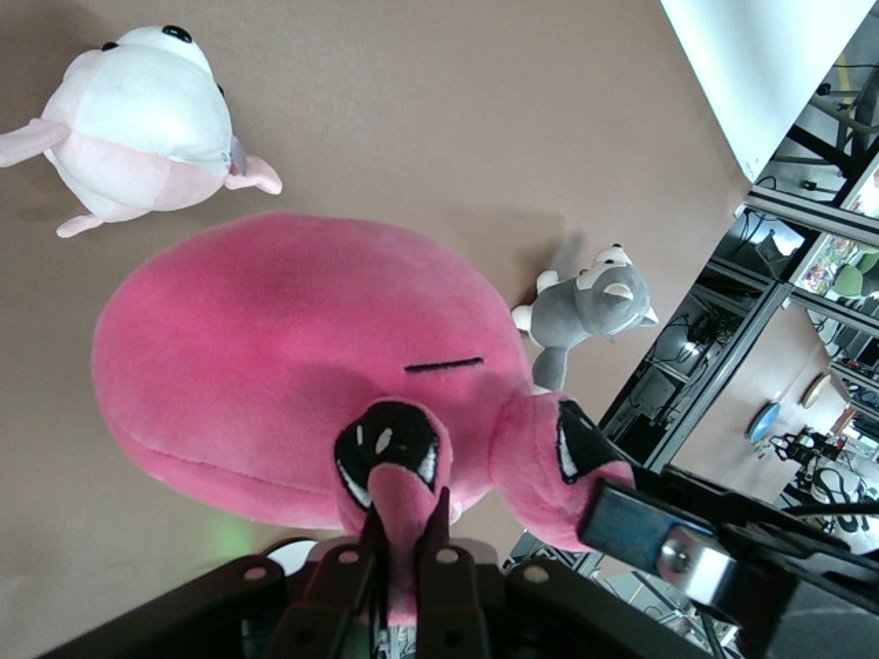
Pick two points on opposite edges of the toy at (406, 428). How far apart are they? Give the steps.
True size ≈ 19.2 cm
Edges: (141, 266), (582, 535)
Size in the image = √((582 - 141)² + (535 - 266)²) = 517 px
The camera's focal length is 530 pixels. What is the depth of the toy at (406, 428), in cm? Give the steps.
Distance = focal length · true size / size in the image = 530 · 19.2 / 517 = 19.7 cm
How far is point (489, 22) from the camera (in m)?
0.579
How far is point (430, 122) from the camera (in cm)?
59.4
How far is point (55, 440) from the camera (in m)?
0.512
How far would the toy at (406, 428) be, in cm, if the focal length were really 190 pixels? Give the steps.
Distance = focal length · true size / size in the image = 190 · 19.2 / 517 = 7.1 cm
